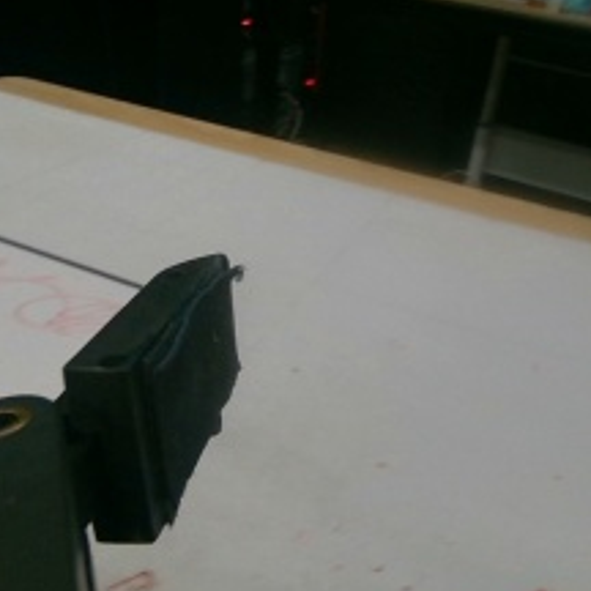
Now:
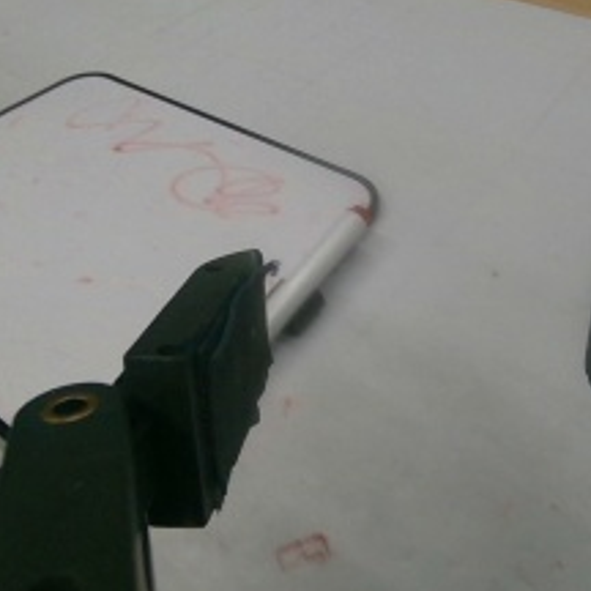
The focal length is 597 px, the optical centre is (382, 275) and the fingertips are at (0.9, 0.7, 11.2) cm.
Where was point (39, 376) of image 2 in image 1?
out of view
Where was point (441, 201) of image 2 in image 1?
[255, 319]
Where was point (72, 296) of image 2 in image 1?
out of view
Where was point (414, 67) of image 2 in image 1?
[236, 221]
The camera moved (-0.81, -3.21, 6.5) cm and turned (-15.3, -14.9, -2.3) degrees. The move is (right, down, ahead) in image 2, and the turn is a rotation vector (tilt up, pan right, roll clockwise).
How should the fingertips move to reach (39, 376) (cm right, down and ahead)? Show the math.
In image 1: out of view, so can't triangulate
Depth ≈ 19.3 cm
Right of the camera = (x - centre x) * depth / focal length = (39 - 382) * 19.3 / 597 = -11.1 cm
Down from the camera = (y - centre y) * depth / focal length = (376 - 275) * 19.3 / 597 = 3.3 cm
Offset = (right, down, depth) - fingertips = (-11.1, 3.3, 19.3) - (0.9, 0.7, 11.2) = (-12.0, 2.6, 8.1) cm
Would closing now pinch that exact spot? no
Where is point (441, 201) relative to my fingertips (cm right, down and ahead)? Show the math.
In image 1: (255, 319)
Lens distortion: small
Corrected for the turn = (255, 319) rotated by (15.3, 14.9, 2.3) degrees = (414, 156)
Parallax in y = 156 - 201 = -45 px
Pixels from centre = 156 - 275 = -119 px
Depth = (focal length * move down - pixels from centre * move ahead) / parallax = (597 * (-3.21) - (-119) * 6.5) / (-45) = (-1916.37 - (-773.5)) / (-45) = -1142.87 / (-45) = 25.4 cm
Right of the camera = (x - centre x) * depth / focal length = (441 - 382) * 25.4 / 597 = 2.5 cm
Down from the camera = (y - centre y) * depth / focal length = (201 - 275) * 25.4 / 597 = -3.1 cm
Offset = (right, down, depth) - fingertips = (2.5, -3.1, 25.4) - (0.9, 0.7, 11.2) = (1.6, -3.8, 14.2) cm
Would closing now pinch that exact spot? no
